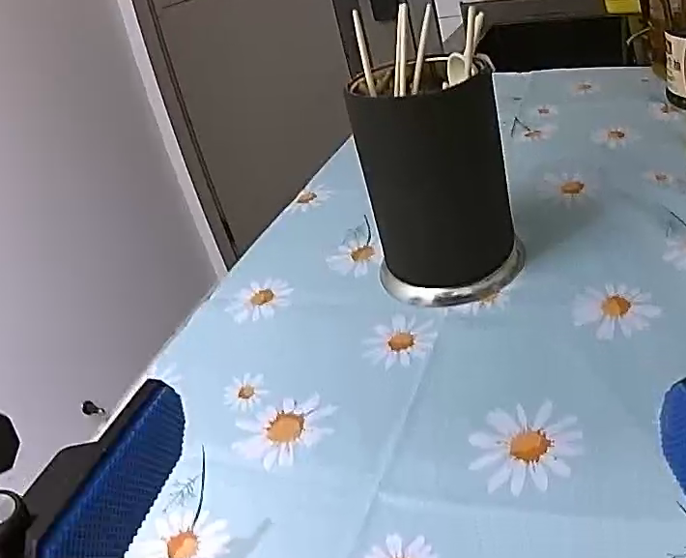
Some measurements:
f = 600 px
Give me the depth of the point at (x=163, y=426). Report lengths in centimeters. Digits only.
10.9

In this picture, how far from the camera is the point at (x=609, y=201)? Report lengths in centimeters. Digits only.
49.4

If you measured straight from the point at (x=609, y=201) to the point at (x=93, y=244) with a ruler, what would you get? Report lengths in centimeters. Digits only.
152.3

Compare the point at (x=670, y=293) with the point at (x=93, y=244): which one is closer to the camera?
point at (x=670, y=293)

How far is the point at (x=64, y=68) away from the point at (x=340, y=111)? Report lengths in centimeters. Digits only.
81.7

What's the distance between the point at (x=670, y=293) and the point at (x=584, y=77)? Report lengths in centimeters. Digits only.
51.7

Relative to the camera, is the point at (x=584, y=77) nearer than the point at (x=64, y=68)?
yes

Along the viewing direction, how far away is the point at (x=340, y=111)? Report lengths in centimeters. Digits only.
159.7

